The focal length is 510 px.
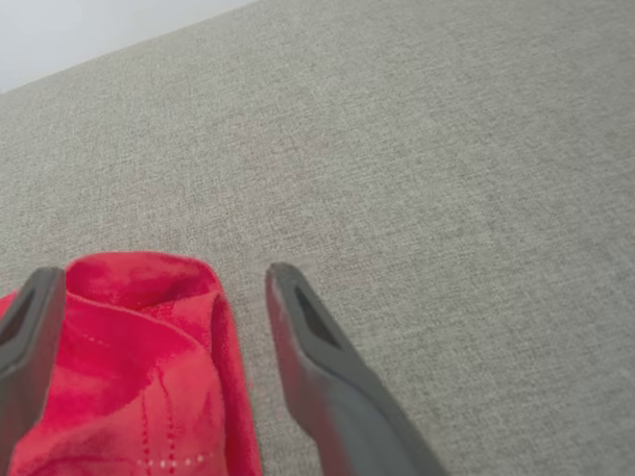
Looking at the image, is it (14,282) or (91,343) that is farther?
(14,282)

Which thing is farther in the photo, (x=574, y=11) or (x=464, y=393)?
(x=574, y=11)

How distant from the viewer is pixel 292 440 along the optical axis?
5.33 inches

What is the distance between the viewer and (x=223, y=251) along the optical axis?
0.178m

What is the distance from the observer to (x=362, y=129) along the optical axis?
216mm

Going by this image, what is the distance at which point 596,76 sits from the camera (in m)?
0.224

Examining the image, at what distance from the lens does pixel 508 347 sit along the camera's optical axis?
5.83 inches

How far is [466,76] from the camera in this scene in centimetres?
23.3

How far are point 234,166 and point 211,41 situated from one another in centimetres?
13.5

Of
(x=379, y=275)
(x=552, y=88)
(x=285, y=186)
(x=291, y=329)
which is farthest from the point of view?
(x=552, y=88)

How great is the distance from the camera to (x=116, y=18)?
18.03 inches

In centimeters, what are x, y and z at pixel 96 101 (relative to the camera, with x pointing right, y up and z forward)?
(-12.4, 7.9, 27.6)

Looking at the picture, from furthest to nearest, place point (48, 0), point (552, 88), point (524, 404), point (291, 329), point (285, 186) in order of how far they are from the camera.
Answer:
point (48, 0) > point (552, 88) > point (285, 186) > point (524, 404) > point (291, 329)

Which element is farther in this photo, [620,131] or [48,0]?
[48,0]

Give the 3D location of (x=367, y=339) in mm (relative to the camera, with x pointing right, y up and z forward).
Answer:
(14, -29, 152)

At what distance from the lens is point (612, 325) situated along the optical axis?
150mm

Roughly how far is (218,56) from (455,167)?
15.6cm

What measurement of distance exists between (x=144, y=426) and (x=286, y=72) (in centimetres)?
18.9

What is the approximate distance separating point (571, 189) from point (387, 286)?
6.7 centimetres

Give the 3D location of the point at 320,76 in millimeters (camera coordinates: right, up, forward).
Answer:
(0, 75, 249)

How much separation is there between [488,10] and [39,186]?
0.747ft

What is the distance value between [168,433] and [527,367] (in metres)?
0.092

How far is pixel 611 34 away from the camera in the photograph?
0.244m
